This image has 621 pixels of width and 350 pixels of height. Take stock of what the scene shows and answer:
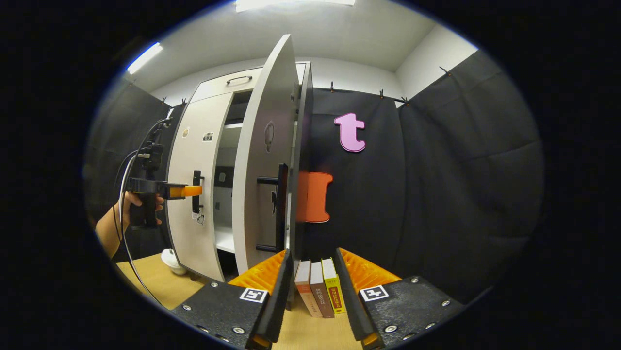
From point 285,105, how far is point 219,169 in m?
0.633

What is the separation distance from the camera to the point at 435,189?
62.9 cm

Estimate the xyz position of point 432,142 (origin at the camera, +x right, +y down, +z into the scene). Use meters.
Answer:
(0.688, -0.234, 0.669)

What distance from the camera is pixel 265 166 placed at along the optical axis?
210 mm

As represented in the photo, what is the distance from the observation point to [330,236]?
2.762 ft

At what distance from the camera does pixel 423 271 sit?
1.760ft

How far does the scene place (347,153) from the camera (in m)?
0.890

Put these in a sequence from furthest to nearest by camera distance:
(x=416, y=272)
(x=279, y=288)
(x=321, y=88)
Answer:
1. (x=321, y=88)
2. (x=416, y=272)
3. (x=279, y=288)

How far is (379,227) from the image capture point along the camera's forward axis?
0.832m

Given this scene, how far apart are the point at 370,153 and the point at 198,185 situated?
0.884 meters

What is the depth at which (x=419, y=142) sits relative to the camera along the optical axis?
0.777m

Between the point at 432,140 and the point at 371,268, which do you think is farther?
the point at 432,140

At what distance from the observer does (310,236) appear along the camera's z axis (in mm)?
844

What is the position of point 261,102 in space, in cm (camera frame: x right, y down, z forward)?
(-6.3, -10.8, 16.5)

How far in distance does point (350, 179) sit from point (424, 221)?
52.8 cm

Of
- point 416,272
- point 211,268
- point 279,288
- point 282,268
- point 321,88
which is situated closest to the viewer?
point 279,288

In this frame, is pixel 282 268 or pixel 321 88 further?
pixel 321 88

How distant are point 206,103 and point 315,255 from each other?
39.05 inches

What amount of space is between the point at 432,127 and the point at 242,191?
989 millimetres

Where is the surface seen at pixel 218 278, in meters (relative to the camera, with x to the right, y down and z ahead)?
(-0.275, 0.335, 0.304)

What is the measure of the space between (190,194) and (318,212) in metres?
0.697

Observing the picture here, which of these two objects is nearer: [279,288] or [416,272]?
[279,288]

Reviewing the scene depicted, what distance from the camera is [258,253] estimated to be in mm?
183
